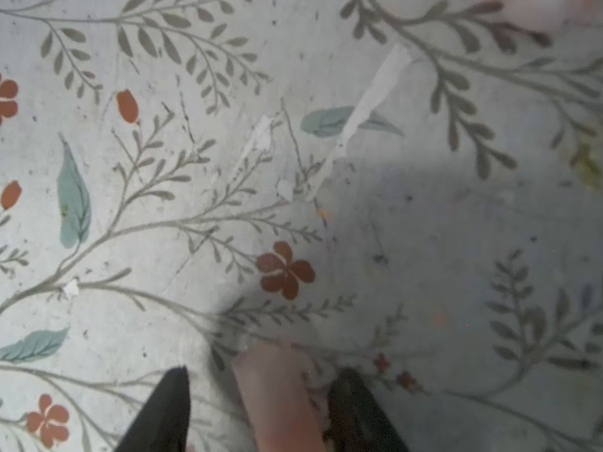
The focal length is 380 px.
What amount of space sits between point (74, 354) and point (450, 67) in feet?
0.420

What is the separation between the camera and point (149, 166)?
0.343ft

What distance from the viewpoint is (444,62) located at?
0.090m

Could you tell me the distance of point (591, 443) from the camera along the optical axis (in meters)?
0.096

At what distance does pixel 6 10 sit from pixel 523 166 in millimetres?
153

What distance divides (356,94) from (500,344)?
63 millimetres

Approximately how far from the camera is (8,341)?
119 millimetres

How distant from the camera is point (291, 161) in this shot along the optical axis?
9.9 centimetres

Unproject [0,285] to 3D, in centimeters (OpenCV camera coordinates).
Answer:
(-9.7, 1.8, 11.7)

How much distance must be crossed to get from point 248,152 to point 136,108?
0.117 feet

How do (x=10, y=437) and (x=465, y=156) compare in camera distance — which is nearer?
(x=465, y=156)

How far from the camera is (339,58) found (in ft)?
0.307

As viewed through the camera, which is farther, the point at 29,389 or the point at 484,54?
the point at 29,389

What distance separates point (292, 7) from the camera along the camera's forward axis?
0.307 ft

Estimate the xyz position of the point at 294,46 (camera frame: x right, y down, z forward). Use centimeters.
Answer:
(-0.2, -4.4, 9.5)

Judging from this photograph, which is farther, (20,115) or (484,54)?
(20,115)

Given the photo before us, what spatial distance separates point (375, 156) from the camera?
95 millimetres

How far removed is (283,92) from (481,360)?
7.6 centimetres

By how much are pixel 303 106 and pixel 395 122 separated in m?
0.023

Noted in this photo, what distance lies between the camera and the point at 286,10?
3.70 inches

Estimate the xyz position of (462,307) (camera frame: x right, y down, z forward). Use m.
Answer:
(0.037, 0.017, 0.097)
